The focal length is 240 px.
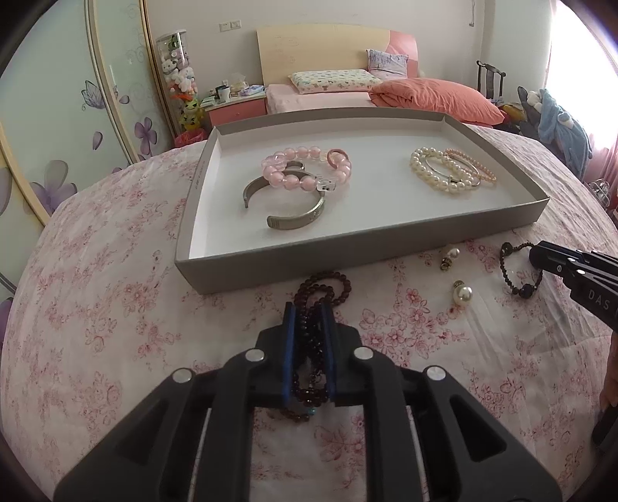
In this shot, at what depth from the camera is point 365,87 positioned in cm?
139.5

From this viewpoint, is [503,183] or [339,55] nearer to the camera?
[503,183]

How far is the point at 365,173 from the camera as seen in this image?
0.210 m

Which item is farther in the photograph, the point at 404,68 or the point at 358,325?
the point at 404,68

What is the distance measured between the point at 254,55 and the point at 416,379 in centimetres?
221.0

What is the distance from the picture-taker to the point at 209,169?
0.202 meters

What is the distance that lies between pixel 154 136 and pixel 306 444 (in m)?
1.957

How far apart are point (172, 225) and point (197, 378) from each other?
6.17 inches

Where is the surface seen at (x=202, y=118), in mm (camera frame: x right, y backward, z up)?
(-851, -1555, 1072)

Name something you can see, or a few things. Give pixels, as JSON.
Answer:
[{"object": "dark red bead strand", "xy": [322, 288]}]

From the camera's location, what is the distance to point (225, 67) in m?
1.450

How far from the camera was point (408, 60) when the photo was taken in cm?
153.0

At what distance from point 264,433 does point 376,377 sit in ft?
0.227

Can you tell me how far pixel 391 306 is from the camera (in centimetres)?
12.9

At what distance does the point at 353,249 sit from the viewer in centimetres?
12.9

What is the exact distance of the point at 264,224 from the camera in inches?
6.77

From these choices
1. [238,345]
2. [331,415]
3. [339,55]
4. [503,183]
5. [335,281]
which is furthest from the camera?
[339,55]

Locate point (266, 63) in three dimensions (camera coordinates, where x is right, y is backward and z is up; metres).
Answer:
(-0.339, -1.460, 1.529)
